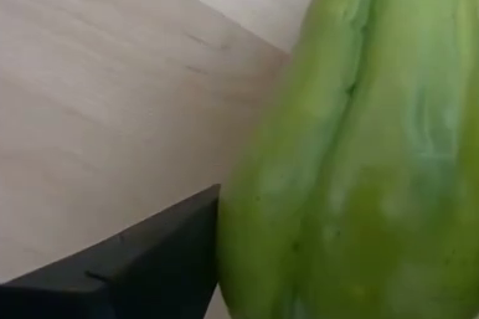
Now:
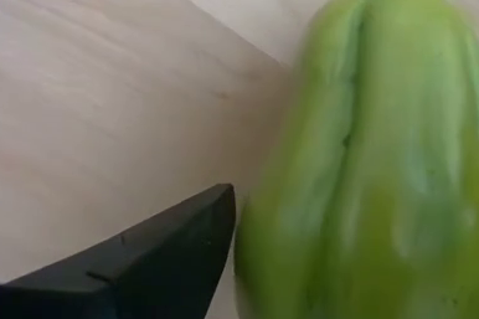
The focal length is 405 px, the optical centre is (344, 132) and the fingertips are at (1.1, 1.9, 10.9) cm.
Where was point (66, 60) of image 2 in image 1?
[50, 48]
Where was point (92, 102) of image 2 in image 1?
[83, 93]
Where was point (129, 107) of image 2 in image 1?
[118, 94]
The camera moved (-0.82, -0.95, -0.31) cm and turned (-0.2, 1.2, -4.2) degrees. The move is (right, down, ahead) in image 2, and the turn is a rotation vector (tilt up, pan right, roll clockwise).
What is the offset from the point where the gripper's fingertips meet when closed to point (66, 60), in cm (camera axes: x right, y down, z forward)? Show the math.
In image 1: (50, 48)
Lens distortion: small
Corrected for the turn = (50, 48) rotated by (0.2, -1.2, 4.2) degrees = (44, 23)
Shift in y = 23 - 60 = -37 px
Pixels from centre = 23 - 132 = -109 px
Depth = (focal length × move down - pixels from centre × move ahead) / shift = (405 × (-0.95) - (-109) × (-0.31)) / (-37) = (-384.75 - 33.79) / (-37) = -418.54 / (-37) = 11.3 cm
Right of the camera ≈ -7.9 cm
Down from the camera ≈ -2.1 cm
Offset = (right, down, depth) - fingertips = (-7.9, -2.1, 11.3) - (1.1, 1.9, 10.9) = (-9.0, -4.0, 0.4) cm
Between the fingers? no
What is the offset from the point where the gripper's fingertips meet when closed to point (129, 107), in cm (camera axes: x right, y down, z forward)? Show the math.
In image 1: (118, 94)
Lens distortion: small
Corrected for the turn = (118, 94) rotated by (0.2, -1.2, 4.2) degrees = (110, 75)
Shift in y = 75 - 107 = -32 px
Pixels from centre = 75 - 132 = -57 px
Depth = (focal length × move down - pixels from centre × move ahead) / shift = (405 × (-0.95) - (-57) × (-0.31)) / (-32) = (-384.75 - 17.67) / (-32) = -402.42 / (-32) = 12.6 cm
Right of the camera = (x - centre x) × depth / focal length = (129 - 344) × 12.6 / 405 = -6.7 cm
Down from the camera = (y - centre y) × depth / focal length = (107 - 132) × 12.6 / 405 = -0.8 cm
Offset = (right, down, depth) - fingertips = (-6.7, -0.8, 12.6) - (1.1, 1.9, 10.9) = (-7.8, -2.7, 1.7) cm
Between the fingers? no
